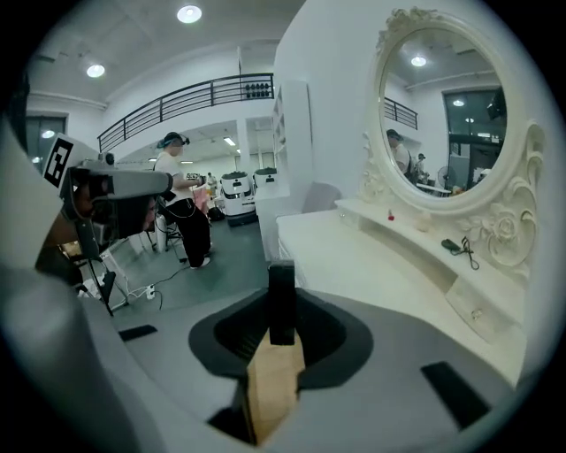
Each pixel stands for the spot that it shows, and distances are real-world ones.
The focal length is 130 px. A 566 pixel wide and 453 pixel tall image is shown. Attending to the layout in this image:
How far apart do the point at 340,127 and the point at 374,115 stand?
1.094 feet

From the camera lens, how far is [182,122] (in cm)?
236.9

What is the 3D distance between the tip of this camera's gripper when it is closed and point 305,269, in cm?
26.2

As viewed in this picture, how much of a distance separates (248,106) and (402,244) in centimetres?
371.0

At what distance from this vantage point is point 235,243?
208.3 centimetres

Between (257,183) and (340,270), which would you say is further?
(257,183)

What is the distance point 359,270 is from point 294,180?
1.100 m

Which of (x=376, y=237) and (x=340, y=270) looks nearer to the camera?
(x=340, y=270)

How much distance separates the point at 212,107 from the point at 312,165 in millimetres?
3145

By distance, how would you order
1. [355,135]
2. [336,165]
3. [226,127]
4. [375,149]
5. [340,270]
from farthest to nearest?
[226,127] → [336,165] → [355,135] → [375,149] → [340,270]

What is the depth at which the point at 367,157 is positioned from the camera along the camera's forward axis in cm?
53.0

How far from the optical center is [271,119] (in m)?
2.871

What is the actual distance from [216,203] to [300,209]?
2.992 metres

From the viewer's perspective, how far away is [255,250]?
6.082ft

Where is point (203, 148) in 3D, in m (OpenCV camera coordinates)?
(-2.655, -2.622, 3.860)

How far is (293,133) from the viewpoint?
1106 millimetres

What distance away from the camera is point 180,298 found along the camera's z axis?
3.552 ft

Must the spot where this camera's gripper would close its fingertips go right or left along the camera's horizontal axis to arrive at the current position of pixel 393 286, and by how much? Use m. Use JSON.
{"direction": "right", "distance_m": 0.277}

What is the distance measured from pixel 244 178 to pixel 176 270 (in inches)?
79.28

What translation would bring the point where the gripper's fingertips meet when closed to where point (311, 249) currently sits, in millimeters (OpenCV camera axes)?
(110, 30, 332)

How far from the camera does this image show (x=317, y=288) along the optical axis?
0.925ft

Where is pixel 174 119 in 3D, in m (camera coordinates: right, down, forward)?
(-2.671, -2.626, 2.292)

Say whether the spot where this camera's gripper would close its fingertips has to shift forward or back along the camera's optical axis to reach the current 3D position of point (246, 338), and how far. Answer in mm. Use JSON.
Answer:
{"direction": "back", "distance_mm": 34}

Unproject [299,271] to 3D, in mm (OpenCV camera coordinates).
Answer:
(51, 130, 357)

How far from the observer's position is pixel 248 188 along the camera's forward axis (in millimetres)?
2650

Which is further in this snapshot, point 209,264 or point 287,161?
point 209,264

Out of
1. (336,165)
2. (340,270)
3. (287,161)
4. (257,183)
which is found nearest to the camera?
(340,270)
